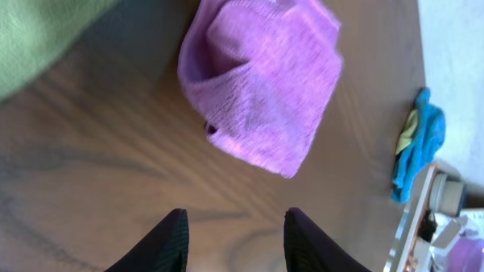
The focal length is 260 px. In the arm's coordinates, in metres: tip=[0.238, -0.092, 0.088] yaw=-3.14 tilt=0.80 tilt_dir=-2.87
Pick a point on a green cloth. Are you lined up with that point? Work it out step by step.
Green cloth: at (31, 15)
Spot straight below the gripper: (118, 152)
Error right in the image ≈ -0.041 m
Error up in the image ≈ 0.069 m
Image right, in the arm's axes = (cos(yaw), sin(yaw)) = (cos(-3.14), sin(-3.14)) = (-1.000, -0.002)
Image up, in the arm's axes = (-sin(yaw), cos(yaw)) = (0.002, -1.000)
Move = error right × image right + error up × image up = -0.041 × (-1.000, -0.002) + 0.069 × (0.002, -1.000) = (0.041, -0.069) m
Goal = tip + move = (0.238, -0.092) + (0.041, -0.069) = (0.279, -0.161) m
Distance to move = √(0.041² + (-0.069)²) = 0.080 m
Lined up (within 0.02 m)? 0.080 ≥ 0.02, so no
